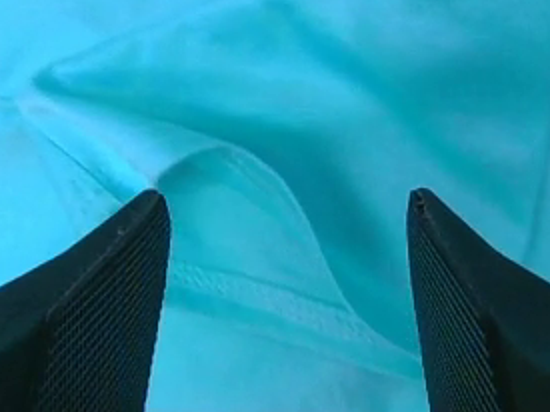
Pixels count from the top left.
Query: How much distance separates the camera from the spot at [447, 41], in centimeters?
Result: Around 20.9 cm.
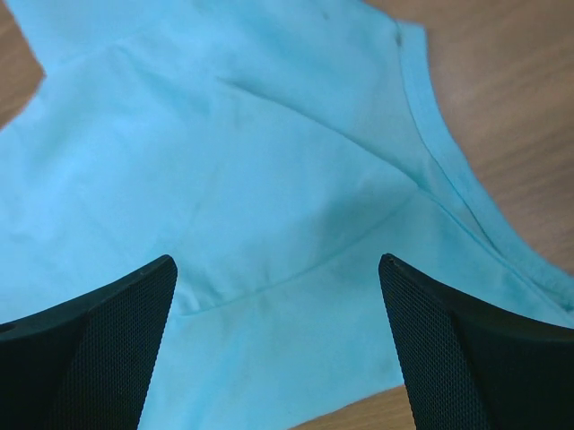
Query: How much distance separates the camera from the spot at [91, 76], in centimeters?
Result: Around 26.1 cm.
